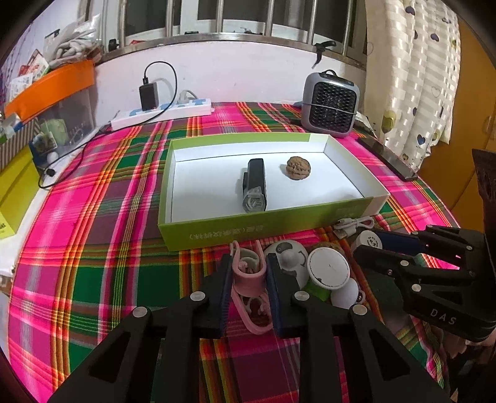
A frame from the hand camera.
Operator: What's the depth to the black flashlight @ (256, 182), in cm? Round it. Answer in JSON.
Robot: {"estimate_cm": 18}
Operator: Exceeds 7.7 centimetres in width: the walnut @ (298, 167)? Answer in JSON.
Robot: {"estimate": false}
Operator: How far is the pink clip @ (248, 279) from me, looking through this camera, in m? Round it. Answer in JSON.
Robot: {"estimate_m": 0.11}
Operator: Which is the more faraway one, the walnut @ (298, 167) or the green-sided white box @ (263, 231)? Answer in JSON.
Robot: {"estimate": "walnut"}
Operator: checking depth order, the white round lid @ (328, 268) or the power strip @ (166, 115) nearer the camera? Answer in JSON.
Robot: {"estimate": "white round lid"}
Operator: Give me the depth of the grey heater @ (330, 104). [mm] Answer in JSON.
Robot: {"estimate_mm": 315}
